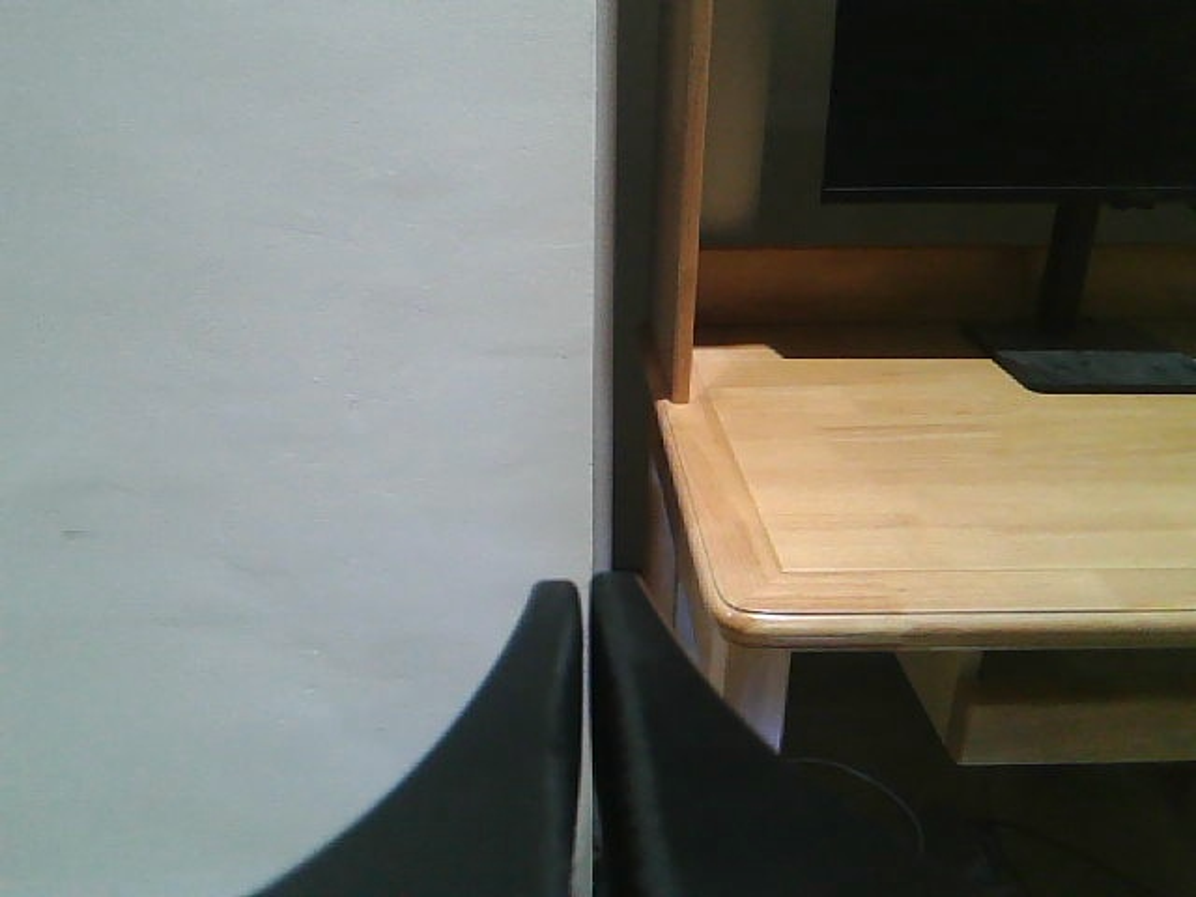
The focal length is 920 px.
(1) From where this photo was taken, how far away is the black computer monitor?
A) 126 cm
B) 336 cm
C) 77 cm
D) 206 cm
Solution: C
